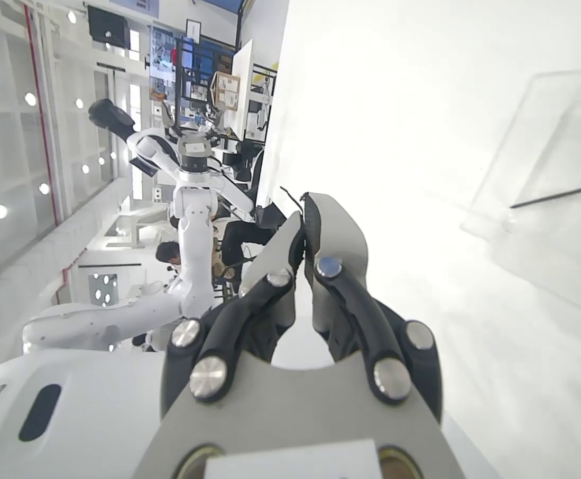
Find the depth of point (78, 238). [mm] 5018 mm.
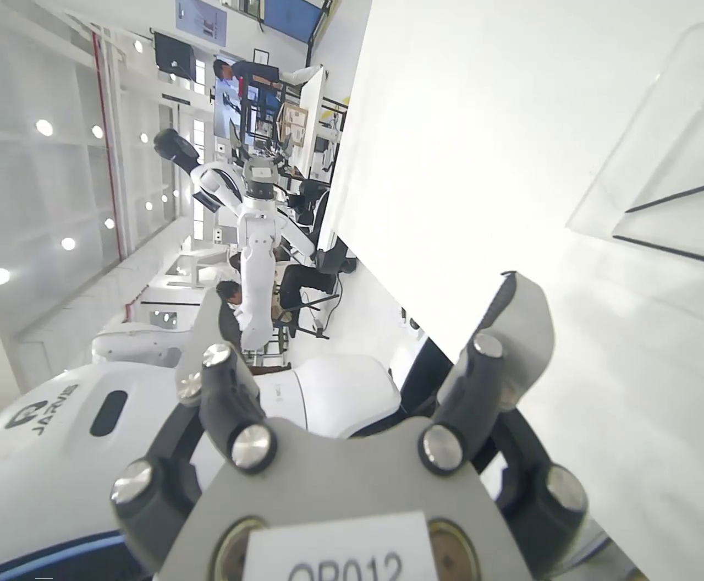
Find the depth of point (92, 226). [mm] 4210 mm.
